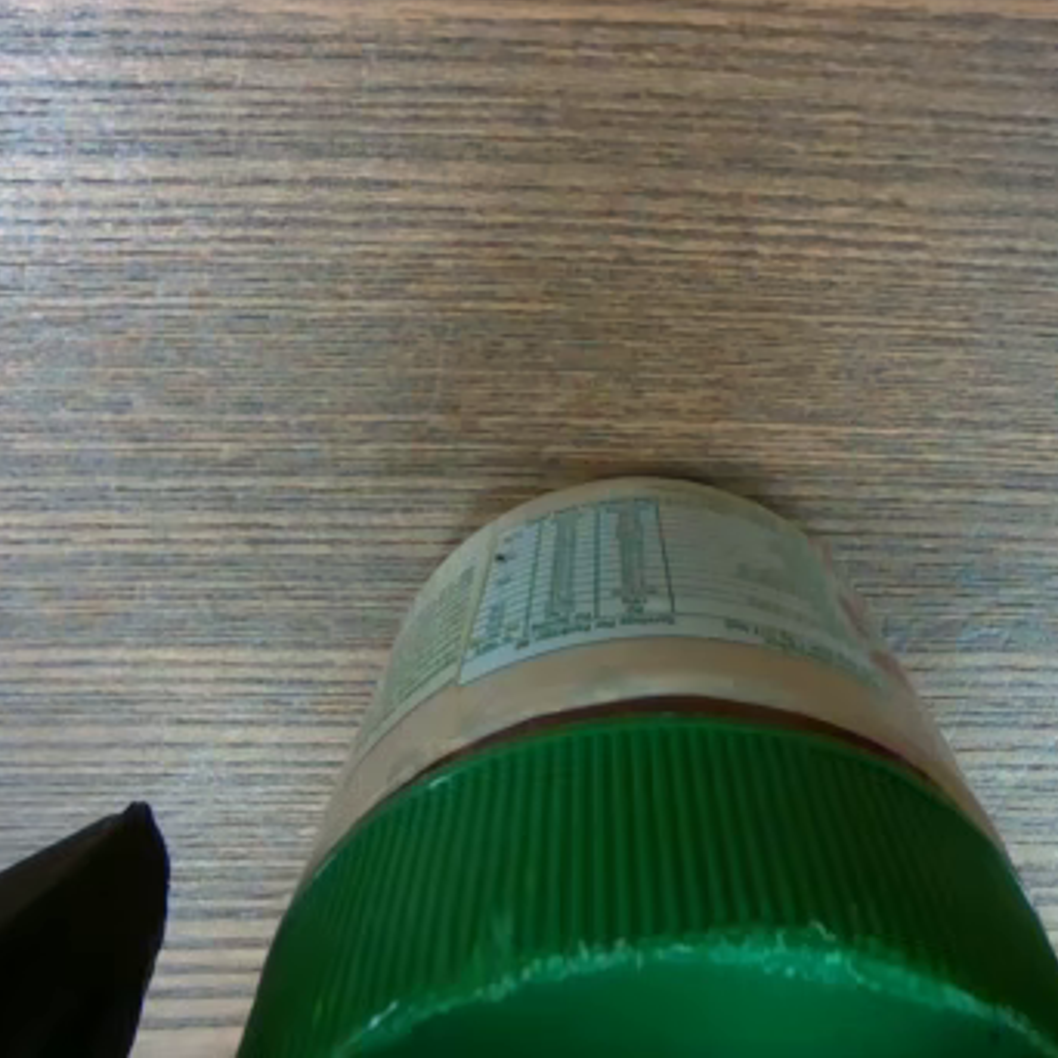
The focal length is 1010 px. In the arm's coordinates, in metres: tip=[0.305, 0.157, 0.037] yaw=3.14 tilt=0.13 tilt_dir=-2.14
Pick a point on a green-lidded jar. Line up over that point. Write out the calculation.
Green-lidded jar: at (663, 858)
Going straight down, the gripper lands at: (626, 637)
Offset right in the image ≈ 0.000 m
Offset up in the image ≈ 0.020 m (measured parallel to the ground, though from here the point appears below the landing spot)
Image right, in the arm's axes = (cos(yaw), sin(yaw)) = (cos(3.14), sin(3.14)) = (-1.000, 0.002)
Image up, in the arm's axes = (-sin(yaw), cos(yaw)) = (-0.002, -1.000)
Move = offset right × image right + offset up × image up = 0.000 × (-1.000, 0.002) + 0.020 × (-0.002, -1.000) = (0.000, -0.020) m
Target = tip + move = (0.305, 0.157) + (0.000, -0.020) = (0.305, 0.137) m
Length of the move = √(0.000² + (-0.020)²) = 0.02000 m
Lined up already (within 0.02 m)? 0.02000 ≥ 0.02, so no
